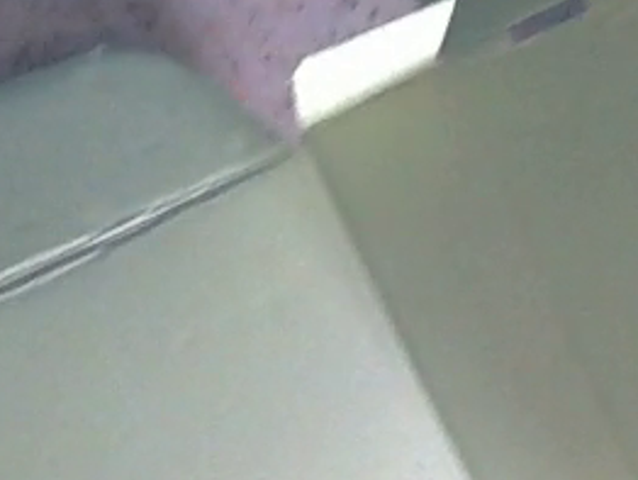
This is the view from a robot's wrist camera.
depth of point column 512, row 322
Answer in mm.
231 mm
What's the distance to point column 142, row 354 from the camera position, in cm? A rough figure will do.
22 cm
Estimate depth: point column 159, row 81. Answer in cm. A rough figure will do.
24 cm
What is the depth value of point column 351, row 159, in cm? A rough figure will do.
24 cm
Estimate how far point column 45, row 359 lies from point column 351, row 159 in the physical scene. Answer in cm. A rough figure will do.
8 cm
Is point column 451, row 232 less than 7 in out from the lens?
no
